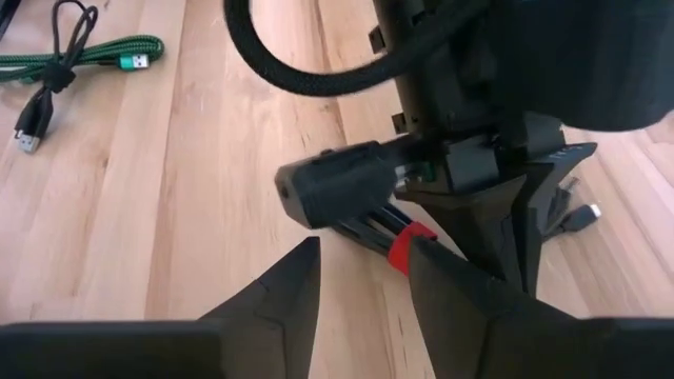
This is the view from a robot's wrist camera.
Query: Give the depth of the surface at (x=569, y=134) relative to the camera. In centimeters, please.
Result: 23.8 cm
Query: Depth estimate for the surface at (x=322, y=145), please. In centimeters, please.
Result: 25.3 cm
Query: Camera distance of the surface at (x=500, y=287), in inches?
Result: 2.8 in
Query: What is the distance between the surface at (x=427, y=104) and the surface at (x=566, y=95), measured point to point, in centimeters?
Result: 4.8 cm
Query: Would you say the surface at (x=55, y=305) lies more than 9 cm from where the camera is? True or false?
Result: True
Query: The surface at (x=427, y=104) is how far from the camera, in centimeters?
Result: 13.5 cm
